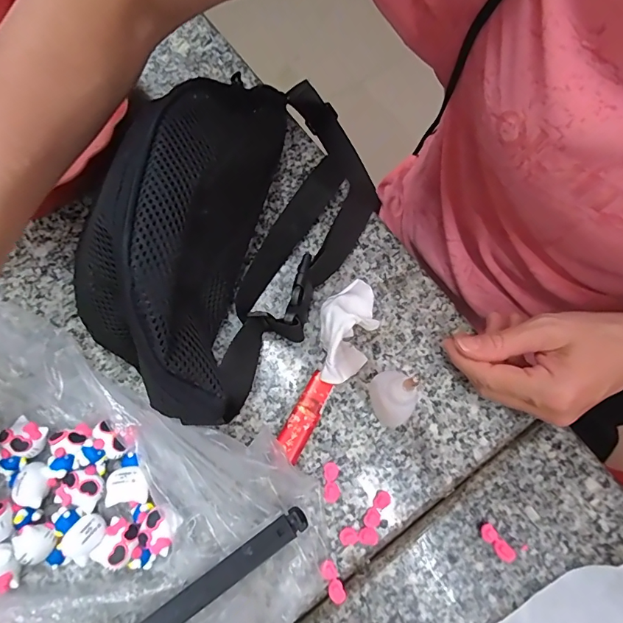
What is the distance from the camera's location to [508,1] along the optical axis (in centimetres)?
21.3

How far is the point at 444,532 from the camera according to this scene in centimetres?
27.3

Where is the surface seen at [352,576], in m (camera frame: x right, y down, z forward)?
(0.026, 0.170, 0.270)

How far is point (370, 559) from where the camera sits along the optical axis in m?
0.275

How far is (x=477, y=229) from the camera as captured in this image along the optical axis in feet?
1.178

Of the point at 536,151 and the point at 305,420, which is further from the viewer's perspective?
the point at 305,420

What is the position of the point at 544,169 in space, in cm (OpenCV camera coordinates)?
(12.8, -7.8, 23.2)

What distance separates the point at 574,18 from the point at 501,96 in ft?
0.151

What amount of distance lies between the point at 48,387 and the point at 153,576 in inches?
5.71

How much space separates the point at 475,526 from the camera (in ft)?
0.900

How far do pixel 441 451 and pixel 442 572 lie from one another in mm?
73

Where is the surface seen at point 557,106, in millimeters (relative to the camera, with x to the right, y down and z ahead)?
(119, -99, 203)

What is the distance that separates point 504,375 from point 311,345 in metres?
0.134

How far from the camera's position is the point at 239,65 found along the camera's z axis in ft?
1.324

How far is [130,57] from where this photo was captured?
10.44 inches

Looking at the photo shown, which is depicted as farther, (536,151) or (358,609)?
(358,609)

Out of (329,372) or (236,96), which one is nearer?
(329,372)

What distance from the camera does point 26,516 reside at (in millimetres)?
263

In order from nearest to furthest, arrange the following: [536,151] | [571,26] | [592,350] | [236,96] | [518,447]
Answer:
[571,26], [536,151], [592,350], [518,447], [236,96]

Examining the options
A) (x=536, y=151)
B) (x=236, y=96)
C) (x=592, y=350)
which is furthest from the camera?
(x=236, y=96)

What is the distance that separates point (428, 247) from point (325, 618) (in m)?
0.319

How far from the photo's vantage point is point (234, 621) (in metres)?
0.235

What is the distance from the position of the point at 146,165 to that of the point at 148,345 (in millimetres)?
103
